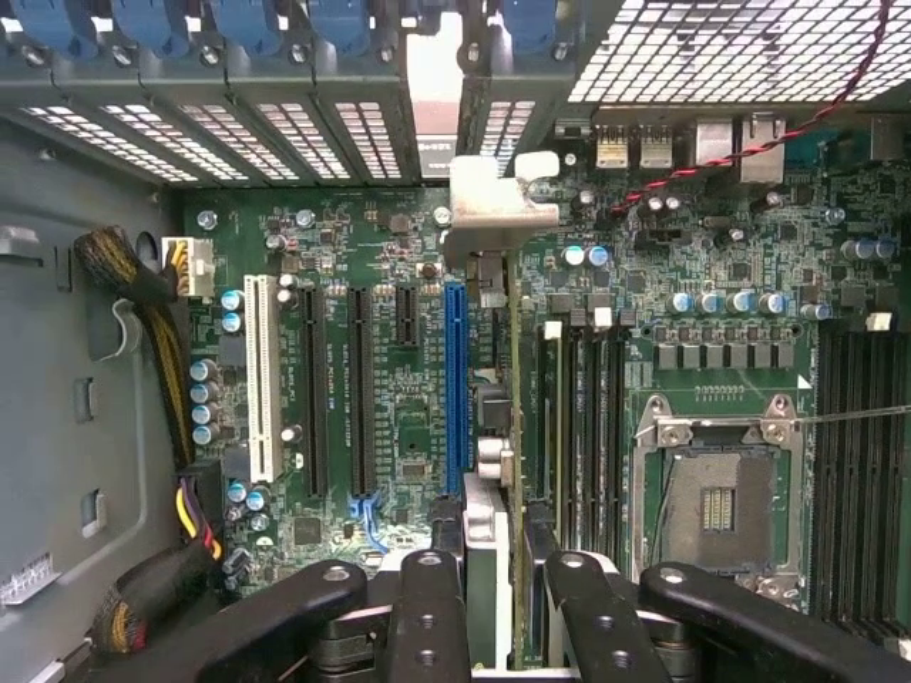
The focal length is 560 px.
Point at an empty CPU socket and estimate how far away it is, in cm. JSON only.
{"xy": [712, 498], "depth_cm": 24.7}
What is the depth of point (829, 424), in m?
0.243
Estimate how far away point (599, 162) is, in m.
0.223
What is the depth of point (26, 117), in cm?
14.5
